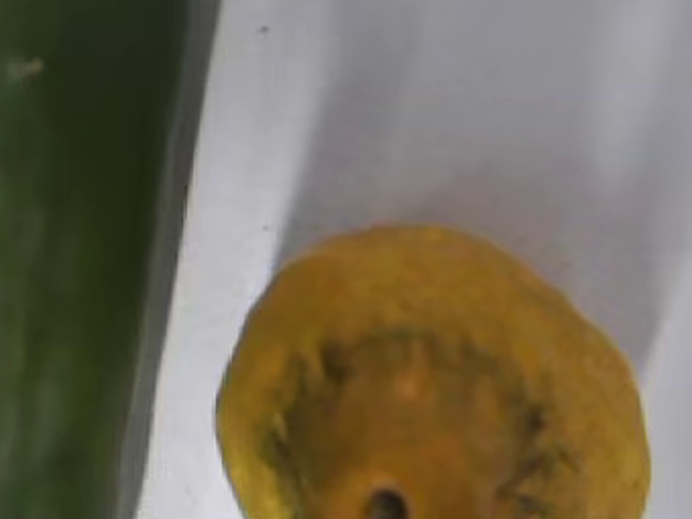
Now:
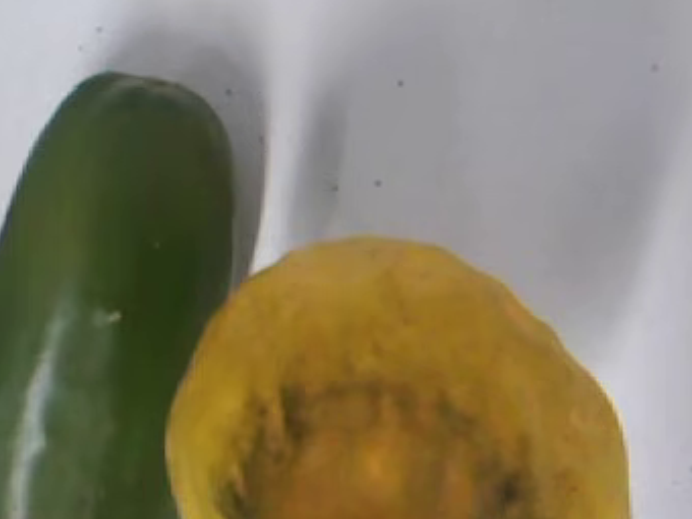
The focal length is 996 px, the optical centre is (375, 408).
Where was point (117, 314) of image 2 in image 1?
[37, 63]
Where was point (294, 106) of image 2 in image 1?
out of view
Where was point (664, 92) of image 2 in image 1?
out of view
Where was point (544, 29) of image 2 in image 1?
out of view
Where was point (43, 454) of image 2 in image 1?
out of view
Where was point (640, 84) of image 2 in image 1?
out of view
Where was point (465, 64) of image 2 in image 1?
out of view
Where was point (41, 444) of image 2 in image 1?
out of view
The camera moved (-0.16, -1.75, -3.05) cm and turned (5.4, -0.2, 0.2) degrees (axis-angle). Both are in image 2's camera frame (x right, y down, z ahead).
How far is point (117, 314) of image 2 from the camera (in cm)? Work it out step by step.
Same point in image 1: (37, 63)
Lens distortion: small
Corrected for the turn = (37, 63) rotated by (-5.4, 0.2, -0.2) degrees = (49, 167)
Parallax in y = 167 − 314 = -147 px
Pixels from centre = 167 − 408 = -241 px
Depth = (focal length × move down − pixels from centre × move ahead) / parallax = (996 × (-1.75) − (-241) × (-3.05)) / (-147) = (-1743 − 735.05) / (-147) = -2478.05 / (-147) = 16.9 cm
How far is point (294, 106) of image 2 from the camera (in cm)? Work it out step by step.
Same point in image 1: out of view, so can't triangulate
Estimated depth ≈ 19.8 cm
